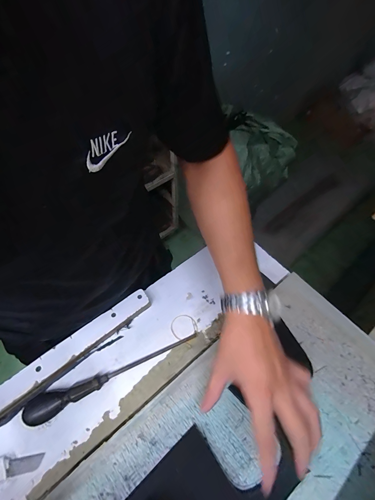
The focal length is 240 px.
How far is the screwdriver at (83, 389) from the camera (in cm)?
38.5
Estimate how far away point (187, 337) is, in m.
0.43
